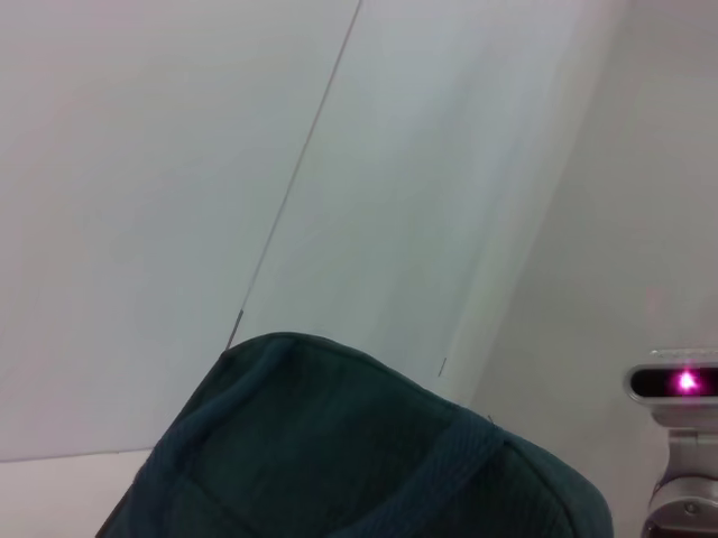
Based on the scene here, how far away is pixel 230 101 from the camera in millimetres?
555

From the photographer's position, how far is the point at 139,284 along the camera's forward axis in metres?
0.539

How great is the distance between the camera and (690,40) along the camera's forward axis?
4.837 ft

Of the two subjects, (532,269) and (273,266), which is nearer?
(273,266)

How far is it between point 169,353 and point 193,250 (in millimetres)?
96

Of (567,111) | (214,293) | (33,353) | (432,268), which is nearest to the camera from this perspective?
(33,353)

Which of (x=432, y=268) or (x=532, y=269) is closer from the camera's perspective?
(x=432, y=268)

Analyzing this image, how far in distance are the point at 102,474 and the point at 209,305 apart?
0.165 meters

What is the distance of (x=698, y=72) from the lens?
57.33 inches

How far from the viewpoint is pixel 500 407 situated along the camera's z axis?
145.7 cm

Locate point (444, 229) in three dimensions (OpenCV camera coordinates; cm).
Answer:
(14.0, -6.5, 102.7)

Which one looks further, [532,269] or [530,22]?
[532,269]

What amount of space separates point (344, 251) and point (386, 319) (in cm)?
19.7

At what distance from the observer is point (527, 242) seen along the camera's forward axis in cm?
144.0

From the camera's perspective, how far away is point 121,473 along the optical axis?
552 millimetres

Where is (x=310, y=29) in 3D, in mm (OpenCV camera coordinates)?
(-37, -216, 611)

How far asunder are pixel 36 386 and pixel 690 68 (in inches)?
56.95

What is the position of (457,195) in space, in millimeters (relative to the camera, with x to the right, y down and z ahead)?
(158, -115, 1026)

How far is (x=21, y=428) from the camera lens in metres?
0.495

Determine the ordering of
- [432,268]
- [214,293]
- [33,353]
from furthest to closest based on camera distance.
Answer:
[432,268] > [214,293] > [33,353]

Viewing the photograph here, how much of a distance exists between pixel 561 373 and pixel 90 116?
120.1 centimetres

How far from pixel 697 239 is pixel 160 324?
3.944ft

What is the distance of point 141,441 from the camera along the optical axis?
61.1 cm
